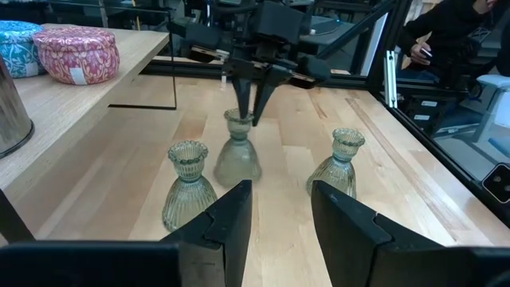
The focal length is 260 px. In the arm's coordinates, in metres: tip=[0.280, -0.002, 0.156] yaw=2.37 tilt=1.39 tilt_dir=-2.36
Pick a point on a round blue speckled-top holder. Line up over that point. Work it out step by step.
Round blue speckled-top holder: at (18, 49)
Going straight down, the gripper lands: below the picture
Gap right in the picture ≈ -0.221 m
Gap up in the picture ≈ 0.149 m
Picture right, in the arm's axes = (cos(yaw), sin(yaw)) = (cos(2.37), sin(2.37)) = (-0.717, 0.697)
Picture up, in the arm's axes = (-sin(yaw), cos(yaw)) = (-0.697, -0.717)
Move = gap right · picture right + gap up · picture up = -0.221 · (-0.717, 0.697) + 0.149 · (-0.697, -0.717) = (0.055, -0.261) m
Goal = tip + move = (0.280, -0.002) + (0.055, -0.261) = (0.335, -0.263) m
Length of the move = √(0.055² + (-0.261)²) = 0.267 m
Lined up before the move (within 0.02 m)? 0.267 ≥ 0.02, so no
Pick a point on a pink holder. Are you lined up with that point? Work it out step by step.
Pink holder: at (78, 52)
Going straight down, the gripper lands: below the picture
Gap right in the picture ≈ -0.168 m
Gap up in the picture ≈ 0.144 m
Picture right, in the arm's axes = (cos(yaw), sin(yaw)) = (cos(2.37), sin(2.37)) = (-0.717, 0.697)
Picture up, in the arm's axes = (-sin(yaw), cos(yaw)) = (-0.697, -0.717)
Move = gap right · picture right + gap up · picture up = -0.168 · (-0.717, 0.697) + 0.144 · (-0.697, -0.717) = (0.020, -0.220) m
Goal = tip + move = (0.280, -0.002) + (0.020, -0.220) = (0.300, -0.222) m
Length of the move = √(0.020² + (-0.220)²) = 0.221 m
Lined up (within 0.02 m)? 0.221 ≥ 0.02, so no
